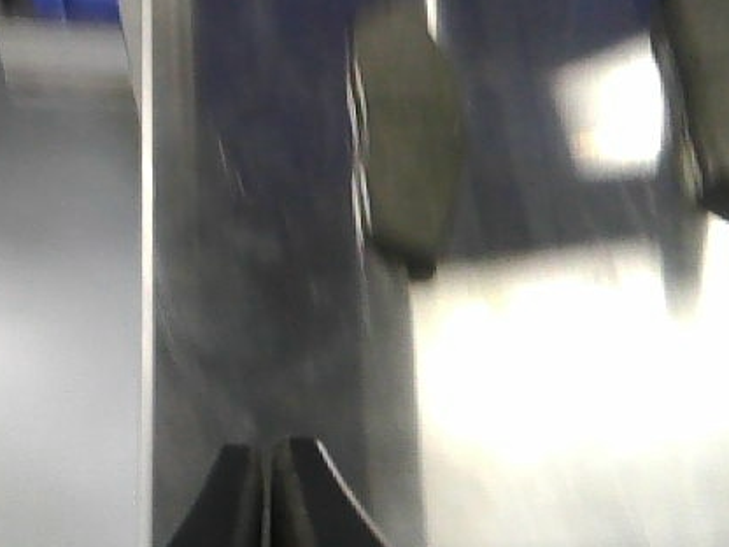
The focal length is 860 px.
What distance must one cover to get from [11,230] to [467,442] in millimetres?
1032

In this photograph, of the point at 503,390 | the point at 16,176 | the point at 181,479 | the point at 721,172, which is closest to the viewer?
the point at 181,479

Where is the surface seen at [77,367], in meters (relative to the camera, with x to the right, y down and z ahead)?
(-0.370, 0.122, 1.088)

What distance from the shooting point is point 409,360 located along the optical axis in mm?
272

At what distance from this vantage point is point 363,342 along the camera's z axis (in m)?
0.272

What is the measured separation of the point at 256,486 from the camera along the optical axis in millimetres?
102

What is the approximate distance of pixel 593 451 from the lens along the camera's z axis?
270 mm

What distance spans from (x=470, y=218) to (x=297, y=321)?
6.9 cm

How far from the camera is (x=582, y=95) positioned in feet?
1.052

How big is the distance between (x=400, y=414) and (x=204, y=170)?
10.4 cm

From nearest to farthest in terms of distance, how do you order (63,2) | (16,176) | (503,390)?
(503,390)
(63,2)
(16,176)

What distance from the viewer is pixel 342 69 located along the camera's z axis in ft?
1.020

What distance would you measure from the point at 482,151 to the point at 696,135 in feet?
0.245

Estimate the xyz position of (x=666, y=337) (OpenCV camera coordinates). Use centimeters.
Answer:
(9.5, 2.0, 28.9)

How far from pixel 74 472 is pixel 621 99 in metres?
0.862

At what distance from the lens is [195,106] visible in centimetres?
29.9

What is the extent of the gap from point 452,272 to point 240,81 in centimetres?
10.0

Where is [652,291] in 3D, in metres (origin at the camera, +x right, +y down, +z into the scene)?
(0.092, 0.006, 0.295)

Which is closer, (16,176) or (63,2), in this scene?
(63,2)

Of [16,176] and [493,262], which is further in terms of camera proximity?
[16,176]

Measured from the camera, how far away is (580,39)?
33.1 cm

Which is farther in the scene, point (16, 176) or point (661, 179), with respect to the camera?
point (16, 176)

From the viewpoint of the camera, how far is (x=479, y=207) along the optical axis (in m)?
0.296
